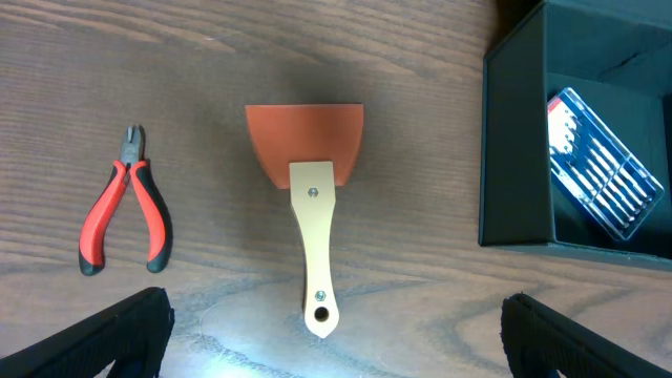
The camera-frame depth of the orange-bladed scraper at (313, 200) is 25.7 cm.
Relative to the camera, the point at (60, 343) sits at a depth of 6.2 cm.
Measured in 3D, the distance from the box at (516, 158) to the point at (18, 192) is 36.4 cm.
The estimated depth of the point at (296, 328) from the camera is 25.3 cm.
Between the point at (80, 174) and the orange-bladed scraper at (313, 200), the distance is 17.4 cm.
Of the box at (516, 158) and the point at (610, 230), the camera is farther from the point at (610, 230).
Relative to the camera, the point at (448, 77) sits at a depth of 31.5 cm.
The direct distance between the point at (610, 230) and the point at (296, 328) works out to 28.5 cm.
